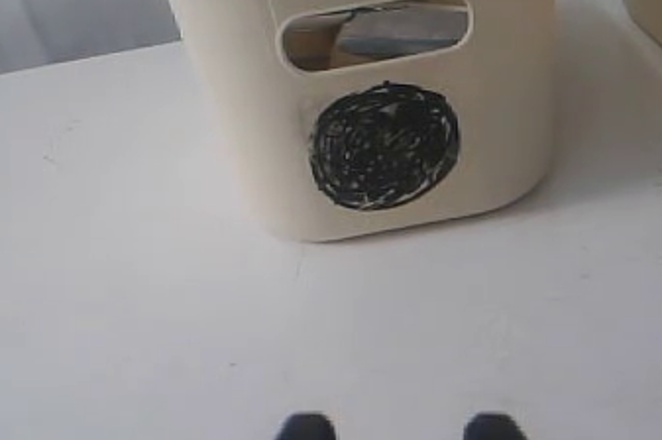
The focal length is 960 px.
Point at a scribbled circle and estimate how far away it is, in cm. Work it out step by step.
Location: (386, 140)
Endpoints: (312, 171), (455, 123)
Size in pixels = sqrt((455 - 312)^2 + (171 - 123)^2) = 151 px
Physical size: about 7.2 cm
Distance = focal length * physical size / size in pixels = 960 * 7.2 / 151 = 45.8 cm
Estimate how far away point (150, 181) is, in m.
0.571
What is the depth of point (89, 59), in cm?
74.1
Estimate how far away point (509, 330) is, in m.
0.420
